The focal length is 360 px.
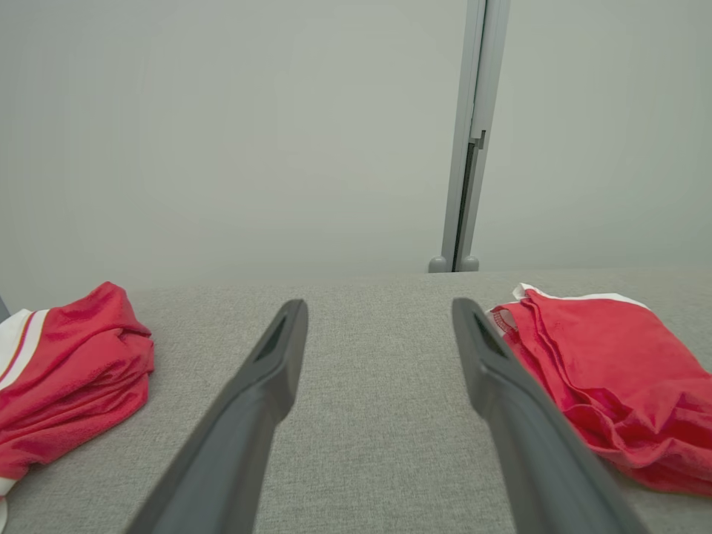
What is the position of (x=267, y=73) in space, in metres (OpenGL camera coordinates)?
(-0.147, 0.327, -0.639)

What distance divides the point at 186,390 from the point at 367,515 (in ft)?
0.562

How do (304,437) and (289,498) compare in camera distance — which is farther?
(304,437)

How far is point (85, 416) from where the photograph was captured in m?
0.253

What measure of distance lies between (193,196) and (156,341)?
0.448 m

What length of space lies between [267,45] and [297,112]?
10.8cm

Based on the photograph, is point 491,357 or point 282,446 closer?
point 491,357

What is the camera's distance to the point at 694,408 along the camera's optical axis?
17.8 centimetres

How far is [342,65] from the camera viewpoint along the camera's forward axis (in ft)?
2.080

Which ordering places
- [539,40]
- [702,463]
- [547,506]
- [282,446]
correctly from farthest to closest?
[539,40]
[282,446]
[702,463]
[547,506]

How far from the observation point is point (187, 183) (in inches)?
28.37

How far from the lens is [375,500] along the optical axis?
20.1 cm

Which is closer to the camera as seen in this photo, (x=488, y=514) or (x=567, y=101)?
(x=488, y=514)

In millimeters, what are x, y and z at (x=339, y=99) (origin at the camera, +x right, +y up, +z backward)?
(-27, 295, -659)

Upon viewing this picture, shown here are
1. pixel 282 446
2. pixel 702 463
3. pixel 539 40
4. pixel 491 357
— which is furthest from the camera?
pixel 539 40

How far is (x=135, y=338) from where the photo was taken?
1.000 ft

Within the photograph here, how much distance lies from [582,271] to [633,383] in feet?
0.965

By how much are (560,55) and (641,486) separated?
69.6 cm

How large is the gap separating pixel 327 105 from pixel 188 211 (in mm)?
337

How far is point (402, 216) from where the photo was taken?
76.0 cm

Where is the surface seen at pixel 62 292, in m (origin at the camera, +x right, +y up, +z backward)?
(-0.624, -0.055, -0.818)

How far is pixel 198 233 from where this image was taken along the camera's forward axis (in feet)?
2.511

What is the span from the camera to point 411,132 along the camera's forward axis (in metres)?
0.684
